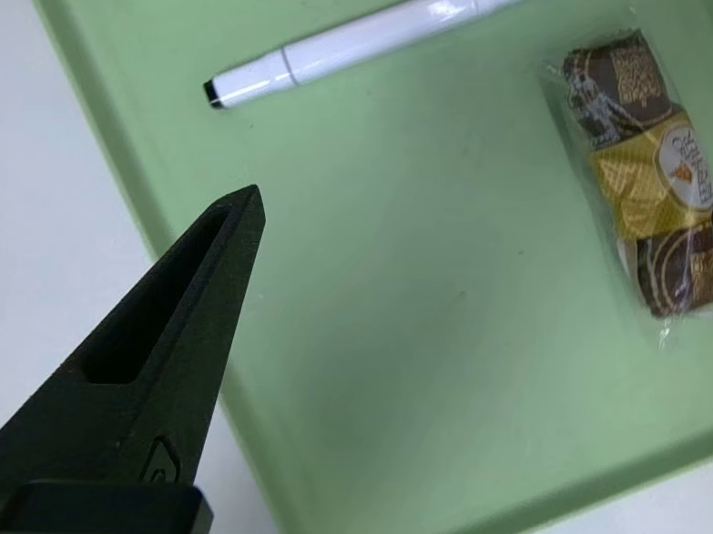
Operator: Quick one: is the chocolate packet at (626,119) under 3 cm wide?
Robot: no
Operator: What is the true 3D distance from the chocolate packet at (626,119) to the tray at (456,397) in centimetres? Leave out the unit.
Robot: 14.1
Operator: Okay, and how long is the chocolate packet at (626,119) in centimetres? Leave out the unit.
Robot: 11.4
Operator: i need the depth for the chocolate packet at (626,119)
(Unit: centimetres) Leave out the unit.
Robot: 22.4
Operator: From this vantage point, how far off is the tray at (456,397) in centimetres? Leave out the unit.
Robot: 26.8
